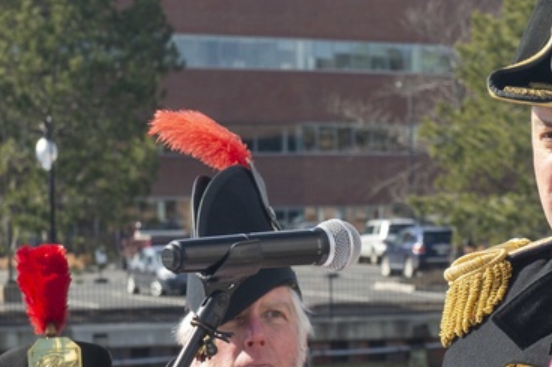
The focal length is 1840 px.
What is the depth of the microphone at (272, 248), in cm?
278.9
